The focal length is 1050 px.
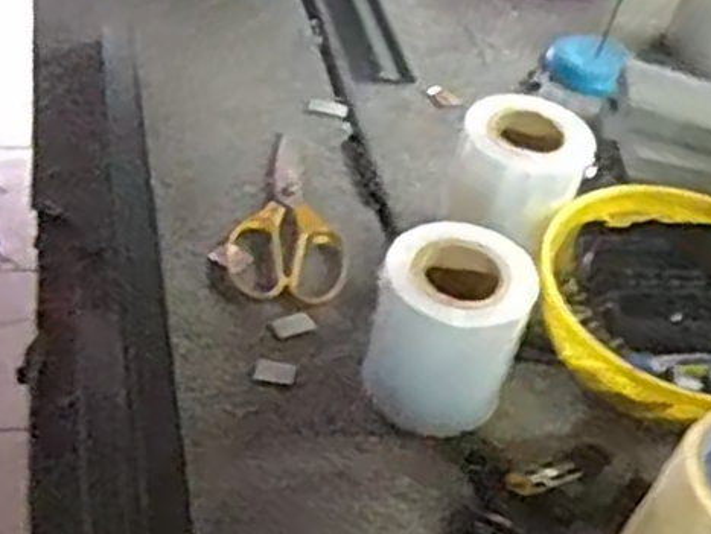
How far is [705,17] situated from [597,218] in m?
0.346

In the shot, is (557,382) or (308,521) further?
(557,382)

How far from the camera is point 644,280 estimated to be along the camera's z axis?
2.381 feet

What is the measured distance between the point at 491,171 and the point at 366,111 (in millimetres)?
204

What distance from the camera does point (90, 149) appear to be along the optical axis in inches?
30.16

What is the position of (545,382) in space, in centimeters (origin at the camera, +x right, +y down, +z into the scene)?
(12.2, 7.6, 69.5)

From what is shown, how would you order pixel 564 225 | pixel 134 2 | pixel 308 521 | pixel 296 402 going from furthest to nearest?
1. pixel 134 2
2. pixel 564 225
3. pixel 296 402
4. pixel 308 521

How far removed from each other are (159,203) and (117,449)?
0.780 feet

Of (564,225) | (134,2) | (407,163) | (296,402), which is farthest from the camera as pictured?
(134,2)

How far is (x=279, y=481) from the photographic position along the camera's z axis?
598 mm

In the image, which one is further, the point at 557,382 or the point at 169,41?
the point at 169,41

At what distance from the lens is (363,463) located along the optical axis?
622 millimetres

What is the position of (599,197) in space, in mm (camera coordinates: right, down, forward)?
(164, -47, 737)

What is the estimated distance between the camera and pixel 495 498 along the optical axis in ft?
2.020

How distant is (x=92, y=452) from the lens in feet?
1.863

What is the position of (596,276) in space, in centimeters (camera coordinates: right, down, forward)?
(16.0, 0.7, 72.5)

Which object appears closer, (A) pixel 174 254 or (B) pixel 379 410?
(B) pixel 379 410

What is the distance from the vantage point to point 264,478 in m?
0.596

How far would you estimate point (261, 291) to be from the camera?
0.707 meters

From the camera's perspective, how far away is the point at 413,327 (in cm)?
60.5

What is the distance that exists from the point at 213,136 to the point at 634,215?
317 millimetres

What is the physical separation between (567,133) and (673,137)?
164 mm

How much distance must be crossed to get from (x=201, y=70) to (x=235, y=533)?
447mm
